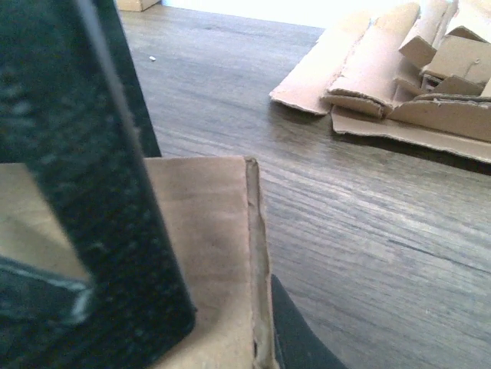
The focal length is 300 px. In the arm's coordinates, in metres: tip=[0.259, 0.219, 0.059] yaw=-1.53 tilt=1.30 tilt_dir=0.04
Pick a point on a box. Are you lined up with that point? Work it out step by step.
Box: at (209, 196)
Going straight down, the gripper lands at: (248, 353)
Offset right in the image ≈ -0.010 m
Offset up in the image ≈ 0.005 m
Image right, in the arm's axes = (cos(yaw), sin(yaw)) = (cos(-1.53), sin(-1.53)) = (0.041, -0.999)
Image up, in the arm's axes = (-sin(yaw), cos(yaw)) = (0.999, 0.041)
Move = offset right × image right + offset up × image up = -0.010 × (0.041, -0.999) + 0.005 × (0.999, 0.041) = (0.005, 0.010) m
Goal = tip + move = (0.259, 0.219) + (0.005, 0.010) = (0.264, 0.229) m
Distance to move = √(0.005² + 0.010²) = 0.011 m
Lined up (within 0.02 m)? 0.011 < 0.02, so yes
